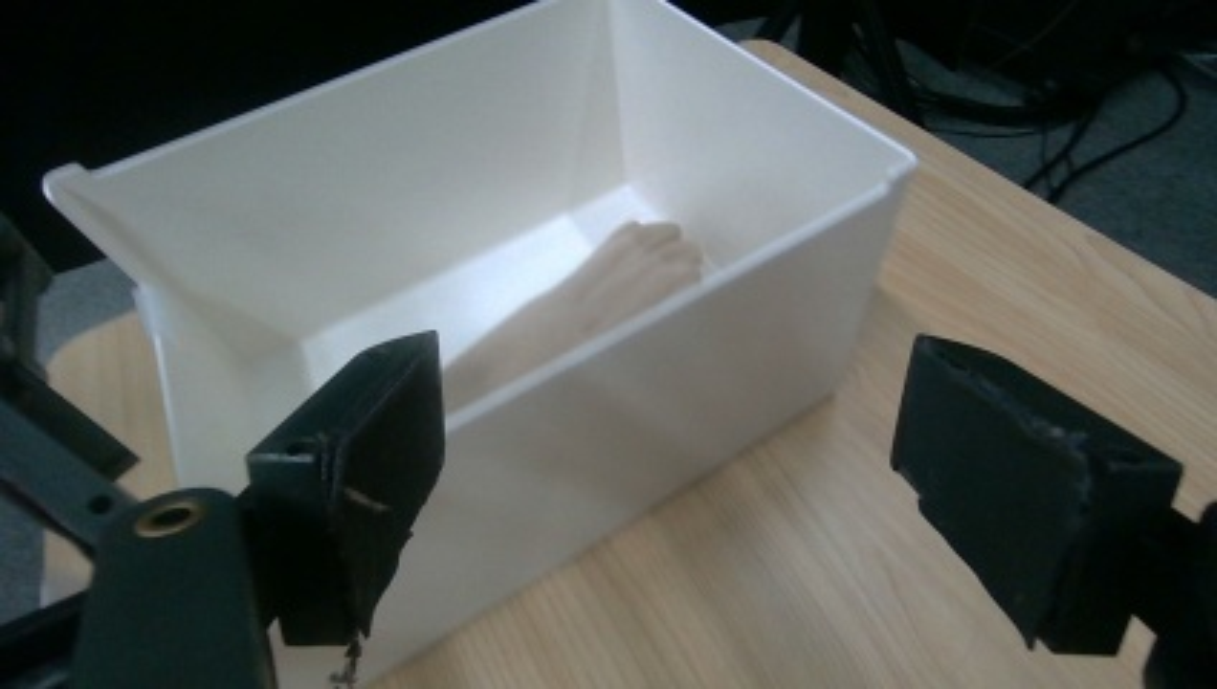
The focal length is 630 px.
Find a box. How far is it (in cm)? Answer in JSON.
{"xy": [690, 357], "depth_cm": 21.8}
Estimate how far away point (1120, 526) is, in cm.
6.3
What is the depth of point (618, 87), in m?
0.38
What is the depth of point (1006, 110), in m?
1.36
